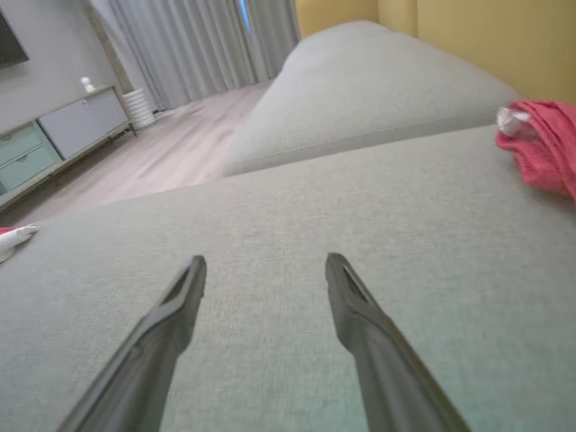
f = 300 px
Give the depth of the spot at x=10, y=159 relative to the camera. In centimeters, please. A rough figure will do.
approximately 170 centimeters

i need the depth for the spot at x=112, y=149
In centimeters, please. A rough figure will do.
approximately 270 centimeters

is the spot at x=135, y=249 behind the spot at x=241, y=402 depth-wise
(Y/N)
Y

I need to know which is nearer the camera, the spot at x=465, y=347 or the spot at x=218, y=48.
the spot at x=465, y=347

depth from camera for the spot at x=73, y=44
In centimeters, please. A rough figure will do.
approximately 267 centimeters

